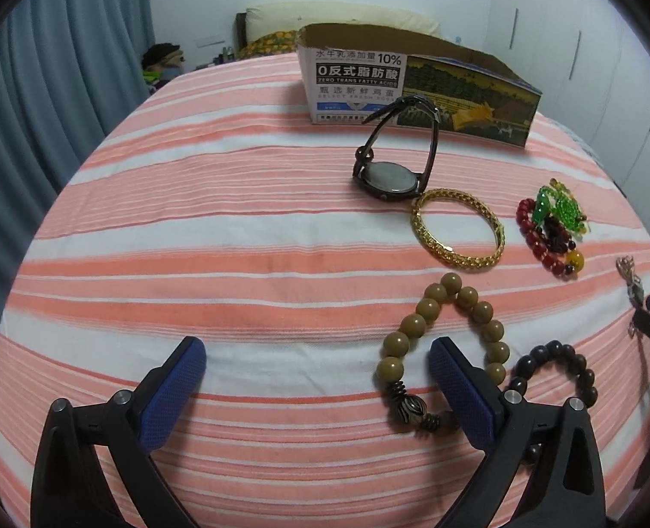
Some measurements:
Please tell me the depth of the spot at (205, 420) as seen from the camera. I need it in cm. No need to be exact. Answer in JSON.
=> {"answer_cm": 8}
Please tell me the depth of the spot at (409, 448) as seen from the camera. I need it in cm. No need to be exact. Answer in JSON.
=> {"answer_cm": 8}
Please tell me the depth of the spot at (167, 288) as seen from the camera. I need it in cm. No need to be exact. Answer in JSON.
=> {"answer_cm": 11}
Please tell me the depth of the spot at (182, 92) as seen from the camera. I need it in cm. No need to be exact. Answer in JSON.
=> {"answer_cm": 32}
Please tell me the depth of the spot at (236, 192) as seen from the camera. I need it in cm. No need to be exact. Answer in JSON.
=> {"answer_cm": 15}
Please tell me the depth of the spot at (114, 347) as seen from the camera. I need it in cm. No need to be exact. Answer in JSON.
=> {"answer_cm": 9}
